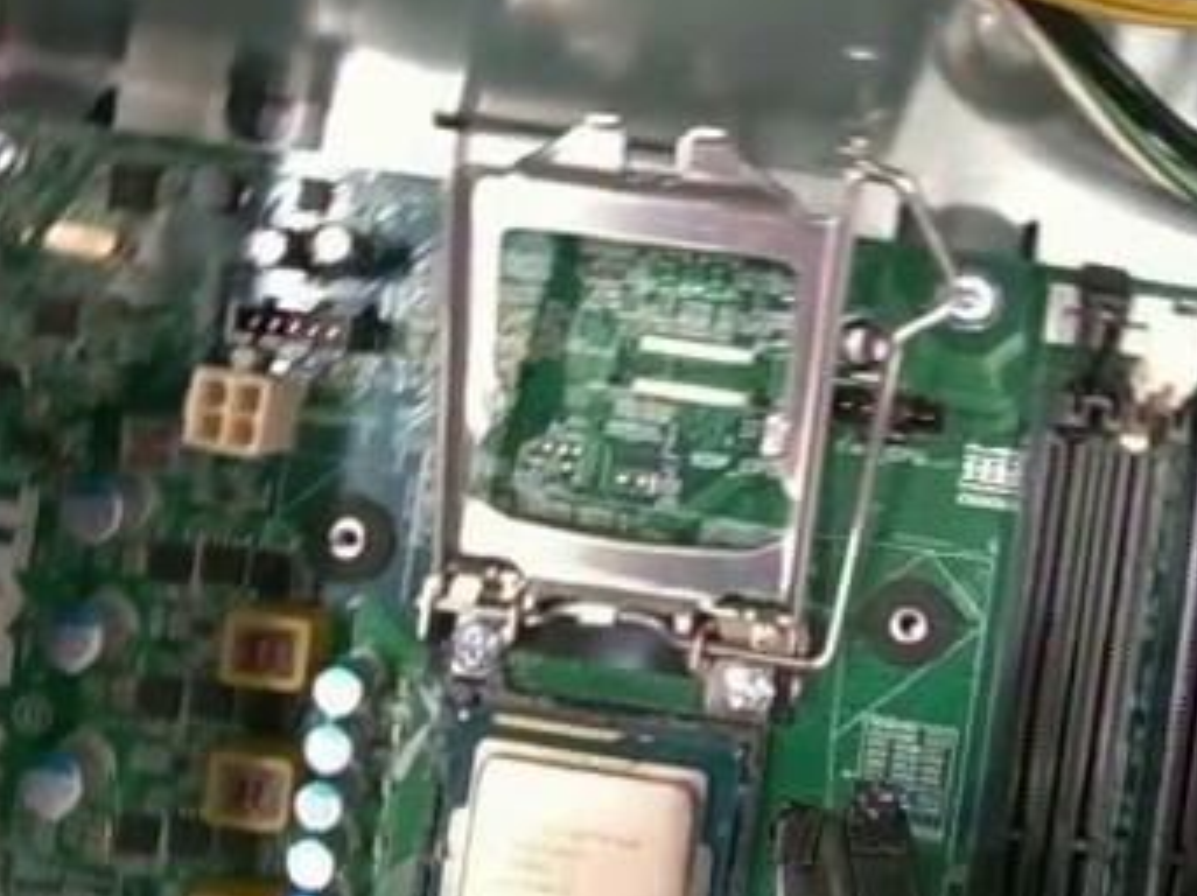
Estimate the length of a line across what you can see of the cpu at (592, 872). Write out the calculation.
Actual span ~ 3.4 cm
Endpoints: (446, 856), (707, 885)
Span in pixels = sqrt((707 - 446)**2 + (885 - 856)**2) = 263 px
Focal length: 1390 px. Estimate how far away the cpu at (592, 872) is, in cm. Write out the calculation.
Depth = focal length * actual span / span in pixels = 1390 * 3.4 / 263 = 18.0 cm
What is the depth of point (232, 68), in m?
0.177
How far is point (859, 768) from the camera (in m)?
0.183
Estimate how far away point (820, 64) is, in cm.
12.5
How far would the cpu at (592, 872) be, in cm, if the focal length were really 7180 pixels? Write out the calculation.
Depth = focal length * actual span / span in pixels = 7180 * 3.4 / 263 = 92.8 cm
